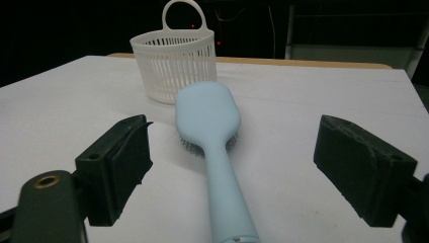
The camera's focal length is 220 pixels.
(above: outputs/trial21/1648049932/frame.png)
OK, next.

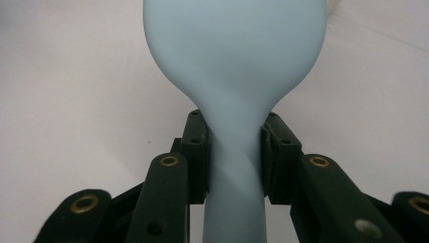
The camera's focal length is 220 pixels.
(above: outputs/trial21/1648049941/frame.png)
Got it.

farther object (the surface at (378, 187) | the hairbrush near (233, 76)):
surface at (378, 187)
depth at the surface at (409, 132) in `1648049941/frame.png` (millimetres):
165
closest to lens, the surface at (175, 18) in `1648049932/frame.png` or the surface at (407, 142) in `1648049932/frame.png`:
surface at (407, 142) in `1648049932/frame.png`
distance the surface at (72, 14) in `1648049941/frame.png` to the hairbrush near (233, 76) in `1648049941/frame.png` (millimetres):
257
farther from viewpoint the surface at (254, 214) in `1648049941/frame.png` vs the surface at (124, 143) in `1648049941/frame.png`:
surface at (124, 143) in `1648049941/frame.png`
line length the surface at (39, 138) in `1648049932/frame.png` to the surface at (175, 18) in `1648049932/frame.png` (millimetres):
1576
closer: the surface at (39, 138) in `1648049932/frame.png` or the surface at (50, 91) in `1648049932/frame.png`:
surface at (39, 138) in `1648049932/frame.png`
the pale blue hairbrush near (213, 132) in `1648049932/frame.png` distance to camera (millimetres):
215
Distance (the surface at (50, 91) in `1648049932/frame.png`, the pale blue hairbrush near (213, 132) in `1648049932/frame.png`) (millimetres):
415
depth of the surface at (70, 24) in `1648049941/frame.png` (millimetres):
235
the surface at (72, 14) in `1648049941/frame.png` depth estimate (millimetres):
240
